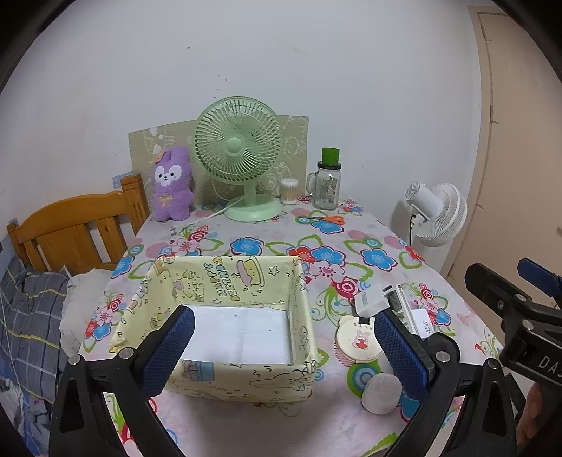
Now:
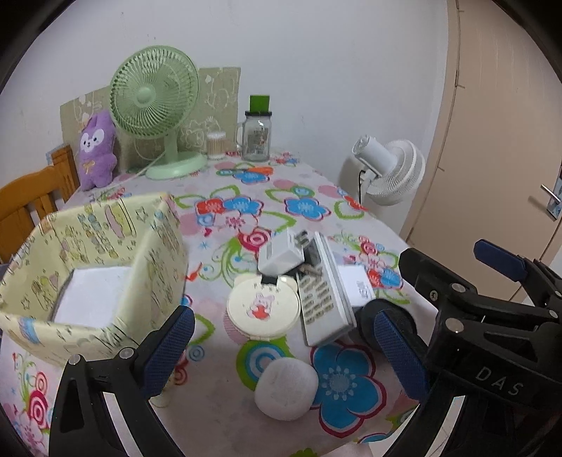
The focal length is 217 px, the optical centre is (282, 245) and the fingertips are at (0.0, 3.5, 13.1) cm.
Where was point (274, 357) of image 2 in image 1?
[372, 374]
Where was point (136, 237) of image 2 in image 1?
[263, 287]
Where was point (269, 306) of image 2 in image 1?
[367, 339]
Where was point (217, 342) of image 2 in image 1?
[331, 366]
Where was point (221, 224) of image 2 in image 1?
[316, 273]
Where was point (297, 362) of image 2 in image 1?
[390, 375]
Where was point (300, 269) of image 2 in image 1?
[385, 312]
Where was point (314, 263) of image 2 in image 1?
[395, 308]
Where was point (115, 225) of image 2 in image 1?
[244, 276]
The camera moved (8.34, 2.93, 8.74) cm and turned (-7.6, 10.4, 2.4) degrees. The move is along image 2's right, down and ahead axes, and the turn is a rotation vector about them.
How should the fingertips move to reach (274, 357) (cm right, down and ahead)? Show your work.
In image 1: (372, 374)
Lens distortion: too large to triangulate
Depth ≈ 17.4 cm
Right of the camera ≈ -0.7 cm
Down from the camera ≈ 10.0 cm
From the fingertips = (right, down, depth) - fingertips = (-0.7, 10.0, 17.4) - (0.0, 3.5, 13.1) = (-0.7, 6.5, 4.3) cm
If I closed now, would that point be between the fingertips? no
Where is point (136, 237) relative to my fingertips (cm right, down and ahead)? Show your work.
In image 1: (263, 287)
Lens distortion: too large to triangulate
Depth ≈ 19.9 cm
Right of the camera ≈ -16.2 cm
Down from the camera ≈ -0.9 cm
From the fingertips = (right, down, depth) - fingertips = (-16.2, -0.9, 19.9) - (0.0, 3.5, 13.1) = (-16.2, -4.4, 6.8) cm
If I closed now, would that point be between the fingertips? no
